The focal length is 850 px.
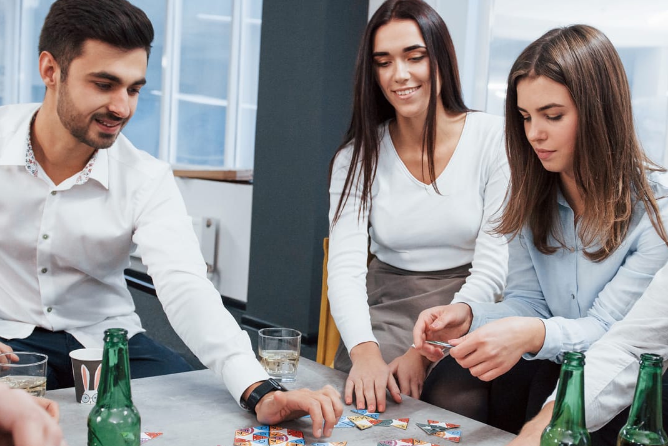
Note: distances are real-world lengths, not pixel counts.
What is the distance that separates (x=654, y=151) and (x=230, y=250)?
299cm

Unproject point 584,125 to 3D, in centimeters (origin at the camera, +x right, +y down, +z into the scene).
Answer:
(65, -25, 221)

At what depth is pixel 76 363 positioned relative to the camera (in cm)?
156

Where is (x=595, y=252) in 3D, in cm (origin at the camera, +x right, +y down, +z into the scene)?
(69, 8, 223)

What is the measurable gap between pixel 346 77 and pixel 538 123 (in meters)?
2.35

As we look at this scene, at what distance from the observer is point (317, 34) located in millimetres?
4434

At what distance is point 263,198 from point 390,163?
6.81 ft

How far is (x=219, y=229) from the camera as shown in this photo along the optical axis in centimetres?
598

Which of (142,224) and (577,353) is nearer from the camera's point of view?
(577,353)

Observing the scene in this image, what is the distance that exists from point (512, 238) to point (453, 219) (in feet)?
1.00

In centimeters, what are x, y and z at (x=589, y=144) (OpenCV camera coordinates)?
(67, -21, 222)

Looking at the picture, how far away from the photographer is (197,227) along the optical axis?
607cm

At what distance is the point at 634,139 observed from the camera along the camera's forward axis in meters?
2.24

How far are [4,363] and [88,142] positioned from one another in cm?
100

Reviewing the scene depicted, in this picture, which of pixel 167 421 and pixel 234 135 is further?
pixel 234 135

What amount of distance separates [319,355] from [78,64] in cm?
134

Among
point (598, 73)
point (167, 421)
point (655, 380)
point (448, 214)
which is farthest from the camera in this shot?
point (448, 214)

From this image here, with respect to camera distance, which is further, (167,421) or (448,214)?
(448,214)

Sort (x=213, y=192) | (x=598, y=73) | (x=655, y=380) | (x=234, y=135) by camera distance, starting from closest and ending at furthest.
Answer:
(x=655, y=380) → (x=598, y=73) → (x=213, y=192) → (x=234, y=135)

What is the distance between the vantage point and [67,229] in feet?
7.98

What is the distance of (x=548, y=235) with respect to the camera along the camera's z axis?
236cm

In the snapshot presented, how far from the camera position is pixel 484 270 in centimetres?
254

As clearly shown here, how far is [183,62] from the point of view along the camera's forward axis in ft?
31.6
